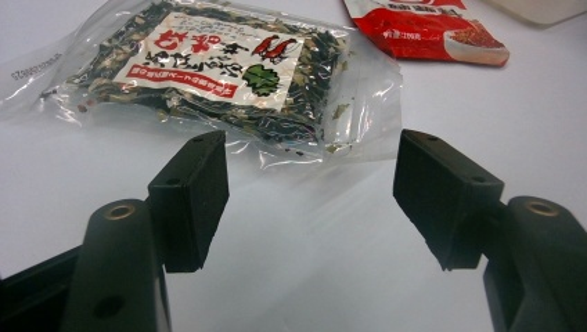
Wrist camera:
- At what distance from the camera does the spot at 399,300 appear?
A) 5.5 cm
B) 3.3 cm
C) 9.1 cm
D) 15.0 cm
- D)
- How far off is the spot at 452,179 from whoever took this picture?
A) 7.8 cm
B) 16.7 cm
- A)
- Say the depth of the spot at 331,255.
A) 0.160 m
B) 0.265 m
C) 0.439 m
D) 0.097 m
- A)
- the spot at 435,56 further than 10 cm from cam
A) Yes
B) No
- A)
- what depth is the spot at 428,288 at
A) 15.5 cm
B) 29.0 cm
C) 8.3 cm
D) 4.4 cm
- A)
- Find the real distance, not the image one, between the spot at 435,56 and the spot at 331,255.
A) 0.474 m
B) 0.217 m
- B)
